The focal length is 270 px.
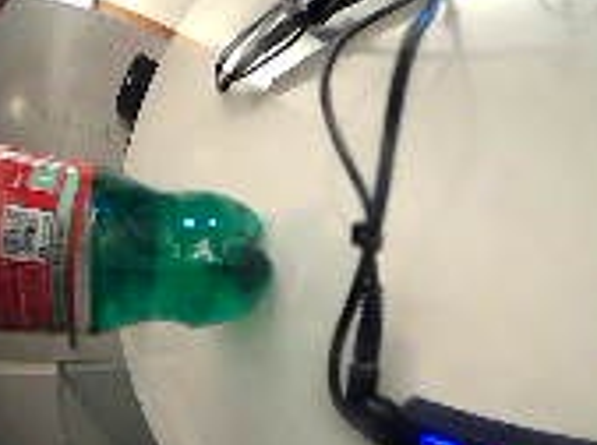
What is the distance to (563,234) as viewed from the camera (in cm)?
6.0

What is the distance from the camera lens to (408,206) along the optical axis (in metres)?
0.104

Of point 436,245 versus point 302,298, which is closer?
point 436,245

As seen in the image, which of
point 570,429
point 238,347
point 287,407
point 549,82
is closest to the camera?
point 570,429

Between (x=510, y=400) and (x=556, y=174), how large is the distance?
85 mm

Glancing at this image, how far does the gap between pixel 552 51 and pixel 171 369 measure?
1.271 ft

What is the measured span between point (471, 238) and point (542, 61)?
0.086 meters

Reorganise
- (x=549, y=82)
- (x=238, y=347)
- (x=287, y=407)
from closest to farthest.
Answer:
(x=549, y=82) → (x=287, y=407) → (x=238, y=347)

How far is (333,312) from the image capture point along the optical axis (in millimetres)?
123

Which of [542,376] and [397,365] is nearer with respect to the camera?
[542,376]

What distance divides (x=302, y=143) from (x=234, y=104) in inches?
4.54

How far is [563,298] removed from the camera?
56 millimetres

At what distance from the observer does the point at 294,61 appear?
185 mm

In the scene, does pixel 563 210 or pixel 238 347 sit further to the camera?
pixel 238 347

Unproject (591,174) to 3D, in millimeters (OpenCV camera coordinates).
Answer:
(97, -20, 55)

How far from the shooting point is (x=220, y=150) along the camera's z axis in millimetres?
236

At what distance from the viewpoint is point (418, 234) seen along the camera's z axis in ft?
0.323

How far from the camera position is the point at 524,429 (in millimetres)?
51

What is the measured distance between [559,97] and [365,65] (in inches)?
4.03

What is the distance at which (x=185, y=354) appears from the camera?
0.763 ft

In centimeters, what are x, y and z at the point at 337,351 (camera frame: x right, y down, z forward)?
(1.5, 5.7, 11.0)

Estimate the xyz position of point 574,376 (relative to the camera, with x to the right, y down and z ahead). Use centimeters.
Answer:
(8.7, 5.1, 4.7)
